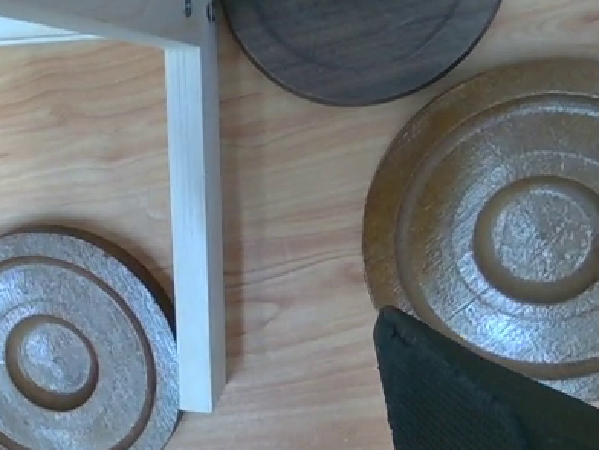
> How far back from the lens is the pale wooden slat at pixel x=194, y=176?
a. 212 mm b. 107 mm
a
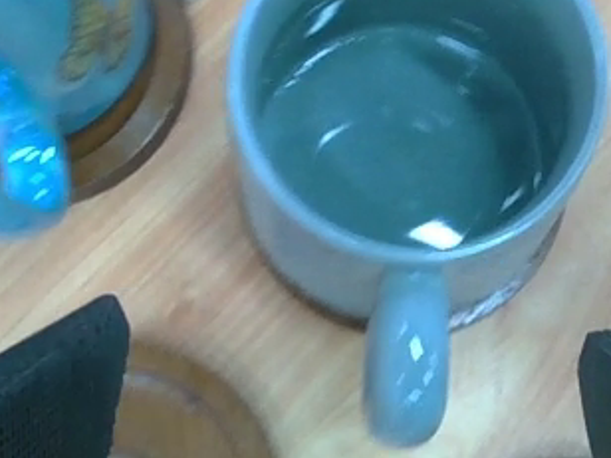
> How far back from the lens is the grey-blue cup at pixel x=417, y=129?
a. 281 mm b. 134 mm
a
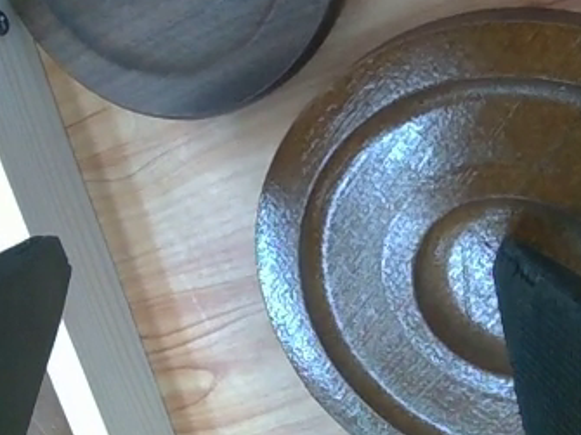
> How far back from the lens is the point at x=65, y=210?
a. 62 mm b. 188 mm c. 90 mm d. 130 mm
b
